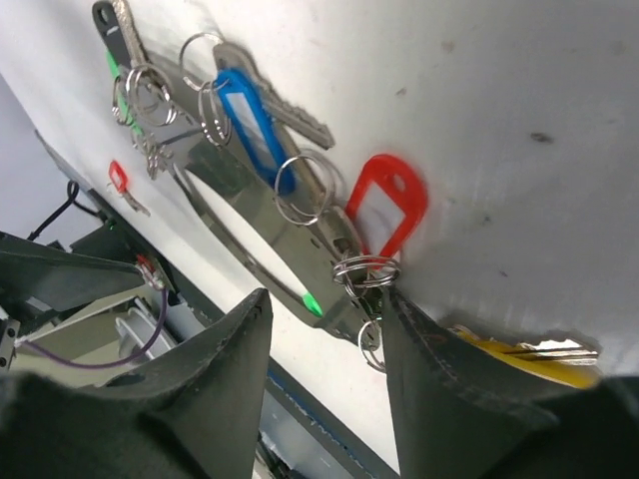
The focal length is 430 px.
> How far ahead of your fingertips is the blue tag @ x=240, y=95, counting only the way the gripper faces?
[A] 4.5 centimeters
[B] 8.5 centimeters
A
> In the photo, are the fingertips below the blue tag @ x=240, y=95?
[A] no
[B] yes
B
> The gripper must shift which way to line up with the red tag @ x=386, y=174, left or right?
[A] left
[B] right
B
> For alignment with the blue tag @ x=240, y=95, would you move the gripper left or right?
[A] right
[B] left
B
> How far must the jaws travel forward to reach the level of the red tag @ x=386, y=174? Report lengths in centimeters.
0.7 centimeters
